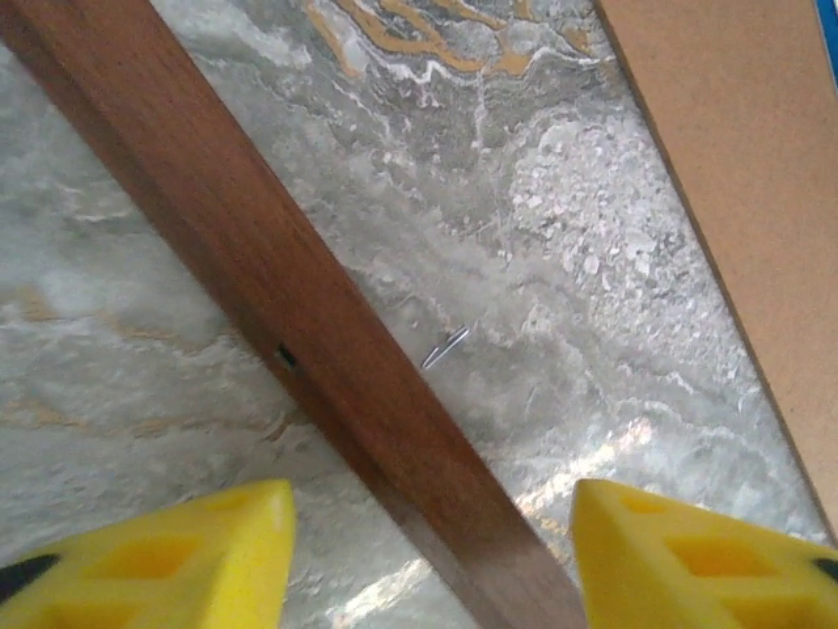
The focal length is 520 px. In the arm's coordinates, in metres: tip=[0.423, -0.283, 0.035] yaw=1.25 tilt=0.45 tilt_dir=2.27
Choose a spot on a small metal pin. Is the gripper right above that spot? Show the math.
Small metal pin: pixel (445, 346)
Where the gripper would land: (422, 491)
Gap right in the picture ≈ 0.006 m
Gap up in the picture ≈ 0.028 m
Picture right, in the arm's axes = (cos(yaw), sin(yaw)) = (cos(1.25), sin(1.25)) = (0.315, 0.949)
Picture up, in the arm's axes = (-sin(yaw), cos(yaw)) = (-0.949, 0.315)
Move = gap right * picture right + gap up * picture up = 0.006 * (0.315, 0.949) + 0.028 * (-0.949, 0.315) = (-0.025, 0.015) m
Goal = tip + move = (0.423, -0.283) + (-0.025, 0.015) = (0.398, -0.268) m
Distance to move = sqrt((-0.025)^2 + 0.015^2) = 0.029 m
Lined up (within 0.02 m)? 0.029 >= 0.02, so no
